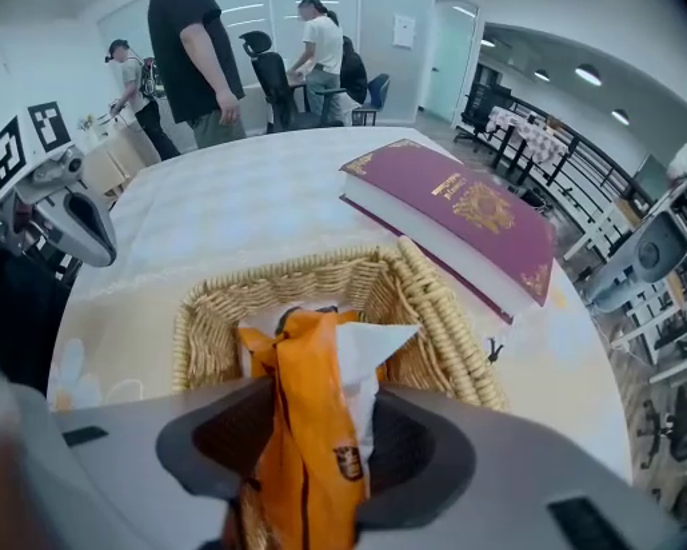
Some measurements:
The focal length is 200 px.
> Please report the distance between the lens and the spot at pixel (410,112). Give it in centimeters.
Maybe 282.2 centimeters.
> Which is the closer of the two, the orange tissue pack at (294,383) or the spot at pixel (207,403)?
The closer one is the spot at pixel (207,403).
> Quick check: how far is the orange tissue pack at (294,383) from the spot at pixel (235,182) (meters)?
That's roughly 0.356 meters.
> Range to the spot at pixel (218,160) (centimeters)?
Roughly 35.9 centimeters.
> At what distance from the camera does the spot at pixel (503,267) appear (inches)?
Close to 6.9 inches.
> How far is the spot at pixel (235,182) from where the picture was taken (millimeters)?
Estimated at 308 millimeters.
